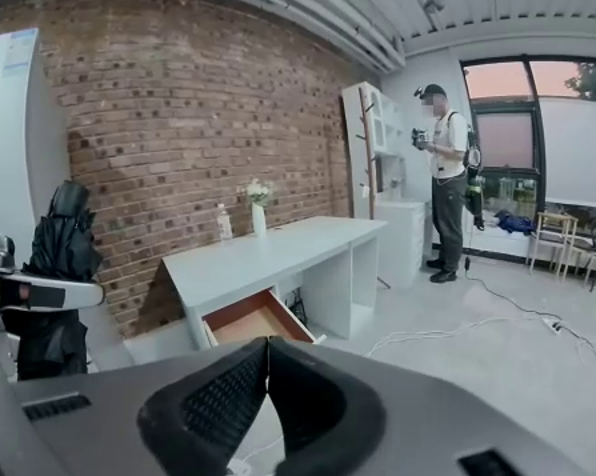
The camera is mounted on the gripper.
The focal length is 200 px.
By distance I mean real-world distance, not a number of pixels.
Query: I want to know how far the spot at pixel (x=116, y=84) is from the spot at pixel (x=216, y=236).
Result: 1.004 meters
Query: The spot at pixel (x=403, y=235) — depth?
Result: It's about 1.728 meters away.
Query: How far would I have to move to get from the spot at pixel (x=134, y=104) to the spot at pixel (x=308, y=246) in a straight line?
Result: Roughly 1.131 meters in a straight line.
Query: Which is the far one, the spot at pixel (x=216, y=236) or the spot at pixel (x=350, y=111)?
Result: It would be the spot at pixel (x=350, y=111).
Query: In this photo, does the spot at pixel (x=308, y=246) lie less than 0.5 meters from the point the shot was taken from? Reply YES or NO.
Result: NO
Query: Could you estimate how far the spot at pixel (x=134, y=104) is from the camera?
Result: Estimated at 0.681 meters.
Query: dist the spot at pixel (x=403, y=235) to the spot at pixel (x=120, y=74)?
Result: It comes to 2.282 meters.
